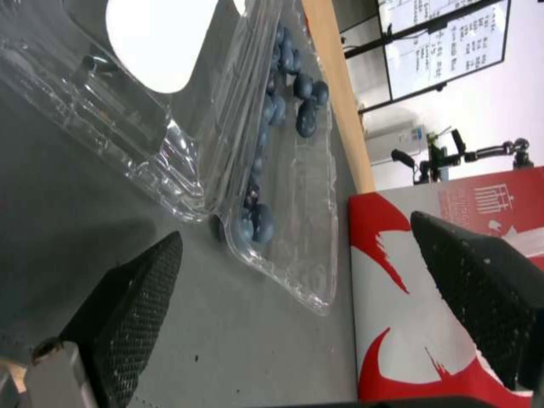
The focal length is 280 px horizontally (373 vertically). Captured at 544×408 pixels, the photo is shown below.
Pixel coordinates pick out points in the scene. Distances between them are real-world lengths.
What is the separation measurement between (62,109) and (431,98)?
126.60 inches

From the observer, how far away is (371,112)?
296.8 cm

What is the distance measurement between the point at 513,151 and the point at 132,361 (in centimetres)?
144.8

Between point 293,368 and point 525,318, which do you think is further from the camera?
point 293,368

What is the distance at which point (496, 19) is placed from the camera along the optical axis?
6.847 feet

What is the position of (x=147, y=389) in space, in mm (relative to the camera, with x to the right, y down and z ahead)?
(-52, 57, 114)

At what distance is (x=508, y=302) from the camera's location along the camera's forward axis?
7.0 centimetres

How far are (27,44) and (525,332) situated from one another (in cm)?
15.6

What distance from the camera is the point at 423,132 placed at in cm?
291.2

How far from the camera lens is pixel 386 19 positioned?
2.175 m

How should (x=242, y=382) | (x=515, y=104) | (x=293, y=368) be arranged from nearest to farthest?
(x=242, y=382)
(x=293, y=368)
(x=515, y=104)

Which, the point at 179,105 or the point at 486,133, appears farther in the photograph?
the point at 486,133

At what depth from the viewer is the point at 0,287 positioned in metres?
0.078

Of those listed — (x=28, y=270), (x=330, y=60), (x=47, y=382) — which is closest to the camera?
(x=47, y=382)

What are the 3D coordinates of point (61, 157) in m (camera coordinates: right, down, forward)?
(-0.073, -0.013, 0.094)

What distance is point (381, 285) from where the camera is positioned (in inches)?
16.43

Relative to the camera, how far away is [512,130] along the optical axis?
8.891 feet

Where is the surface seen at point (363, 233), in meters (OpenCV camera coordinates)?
(0.151, 0.034, 0.452)

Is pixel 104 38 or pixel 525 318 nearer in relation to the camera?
pixel 525 318

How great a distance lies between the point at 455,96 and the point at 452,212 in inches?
112.18

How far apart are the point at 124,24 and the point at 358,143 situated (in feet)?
2.135

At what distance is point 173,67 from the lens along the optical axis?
11.3 centimetres

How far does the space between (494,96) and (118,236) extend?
3.349 meters
